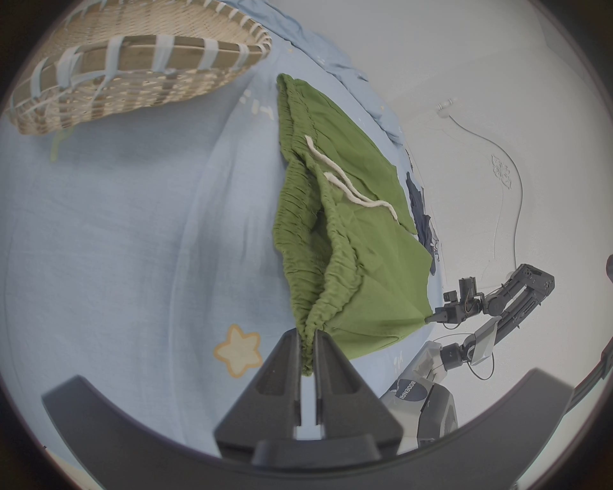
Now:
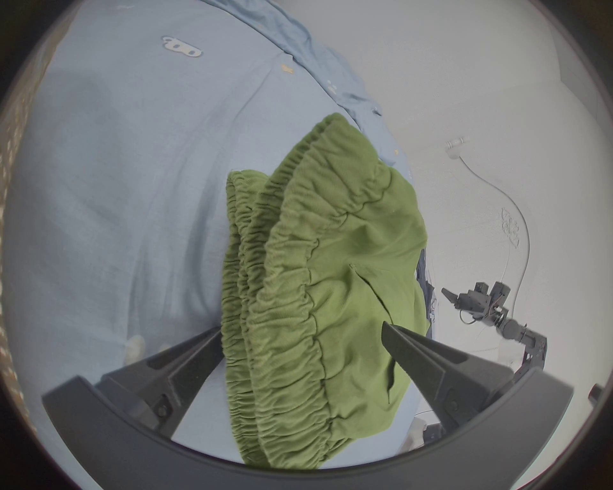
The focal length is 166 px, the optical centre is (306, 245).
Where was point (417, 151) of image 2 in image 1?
[411, 115]
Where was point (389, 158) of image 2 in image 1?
[376, 112]
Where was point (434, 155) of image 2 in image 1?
[426, 117]
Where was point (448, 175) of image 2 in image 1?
[440, 132]
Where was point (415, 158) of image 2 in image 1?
[409, 121]
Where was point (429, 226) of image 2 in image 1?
[426, 178]
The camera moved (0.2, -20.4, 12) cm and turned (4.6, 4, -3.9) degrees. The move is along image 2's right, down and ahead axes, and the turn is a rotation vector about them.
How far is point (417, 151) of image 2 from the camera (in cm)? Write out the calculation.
Same point in image 1: (411, 115)
Lens distortion: too large to triangulate
Depth by eye ≈ 105.8 cm
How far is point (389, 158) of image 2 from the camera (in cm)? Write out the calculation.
Same point in image 1: (376, 112)
Lens distortion: too large to triangulate
Depth by eye ≈ 53.3 cm
